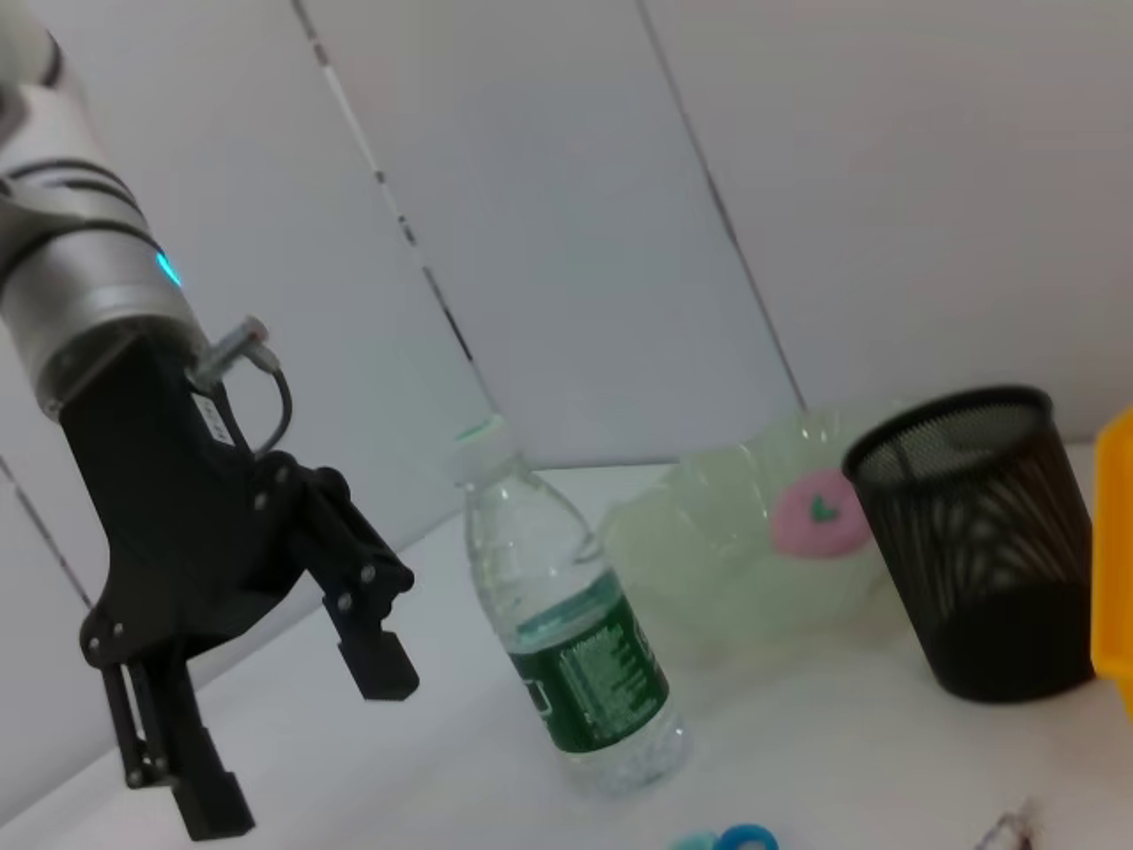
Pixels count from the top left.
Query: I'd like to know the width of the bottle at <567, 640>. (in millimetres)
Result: That'd be about 59 mm.
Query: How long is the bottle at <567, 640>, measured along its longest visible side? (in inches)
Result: That's around 6.9 in.
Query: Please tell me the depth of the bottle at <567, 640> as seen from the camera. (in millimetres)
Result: Depth: 457 mm.
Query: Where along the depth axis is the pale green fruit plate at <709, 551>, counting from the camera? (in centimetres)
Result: Depth: 65.4 cm.
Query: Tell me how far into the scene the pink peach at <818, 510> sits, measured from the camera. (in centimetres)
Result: I'd say 56.7 cm.
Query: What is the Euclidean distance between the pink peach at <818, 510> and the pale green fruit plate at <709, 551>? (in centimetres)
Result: Close to 10.4 cm.
